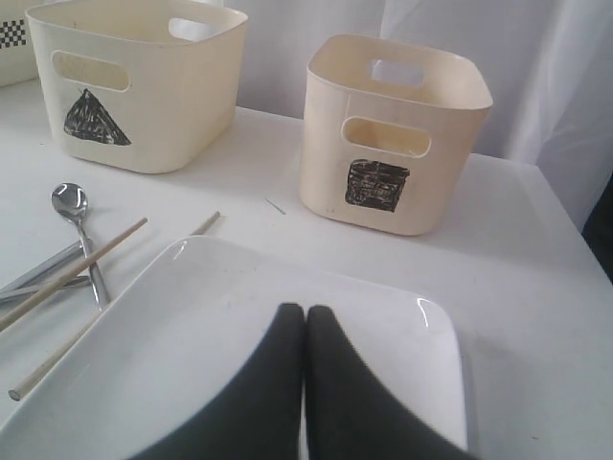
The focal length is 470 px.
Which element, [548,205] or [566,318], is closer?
[566,318]

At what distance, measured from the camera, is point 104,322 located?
315mm

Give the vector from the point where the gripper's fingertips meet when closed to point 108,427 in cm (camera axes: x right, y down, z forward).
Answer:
(-11.1, 9.1, 15.0)

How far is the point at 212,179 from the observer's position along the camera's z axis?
1.768 ft

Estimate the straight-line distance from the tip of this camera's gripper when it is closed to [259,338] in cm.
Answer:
22.7

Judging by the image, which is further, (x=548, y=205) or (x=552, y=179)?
(x=552, y=179)

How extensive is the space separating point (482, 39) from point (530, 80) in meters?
0.104

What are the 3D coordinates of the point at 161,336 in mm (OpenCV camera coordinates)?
(-99, 87, 327)

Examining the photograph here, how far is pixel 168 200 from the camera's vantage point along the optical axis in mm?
489

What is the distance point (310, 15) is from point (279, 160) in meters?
0.262

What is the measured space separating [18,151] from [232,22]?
302 mm

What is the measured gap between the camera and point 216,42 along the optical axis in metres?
0.513

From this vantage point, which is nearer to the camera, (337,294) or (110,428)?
(110,428)

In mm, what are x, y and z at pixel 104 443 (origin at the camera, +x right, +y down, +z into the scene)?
(-110, 128, 262)

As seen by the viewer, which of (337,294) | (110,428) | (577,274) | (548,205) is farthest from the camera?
(548,205)

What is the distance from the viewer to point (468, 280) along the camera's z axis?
43.6 centimetres

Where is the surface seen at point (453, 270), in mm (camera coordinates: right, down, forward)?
(140, 57, 446)

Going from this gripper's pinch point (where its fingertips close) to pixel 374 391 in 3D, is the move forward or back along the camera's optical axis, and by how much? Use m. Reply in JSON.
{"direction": "back", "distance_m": 0.042}

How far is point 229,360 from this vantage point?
1.043 ft

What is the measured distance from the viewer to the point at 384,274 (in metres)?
0.427

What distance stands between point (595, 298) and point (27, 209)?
1.740 ft

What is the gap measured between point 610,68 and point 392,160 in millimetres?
476

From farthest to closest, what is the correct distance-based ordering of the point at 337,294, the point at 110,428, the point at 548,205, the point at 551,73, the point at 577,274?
the point at 551,73
the point at 548,205
the point at 577,274
the point at 337,294
the point at 110,428

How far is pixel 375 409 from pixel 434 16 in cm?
73.0

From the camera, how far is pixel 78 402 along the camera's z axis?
10.99 inches

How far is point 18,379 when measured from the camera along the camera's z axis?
0.292 metres

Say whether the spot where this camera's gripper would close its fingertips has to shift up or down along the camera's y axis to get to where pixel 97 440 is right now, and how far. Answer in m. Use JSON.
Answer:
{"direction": "down", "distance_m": 0.095}
